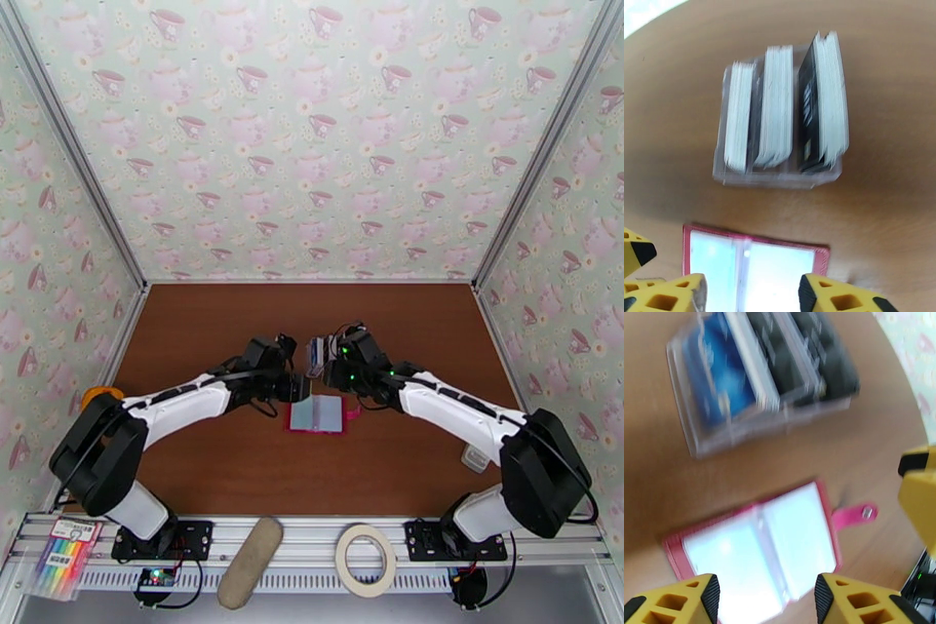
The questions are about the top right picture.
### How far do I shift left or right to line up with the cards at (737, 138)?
2.0 cm to the left

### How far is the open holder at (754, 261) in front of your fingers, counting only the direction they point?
Approximately 7.8 cm

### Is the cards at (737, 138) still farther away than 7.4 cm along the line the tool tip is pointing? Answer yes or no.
Yes

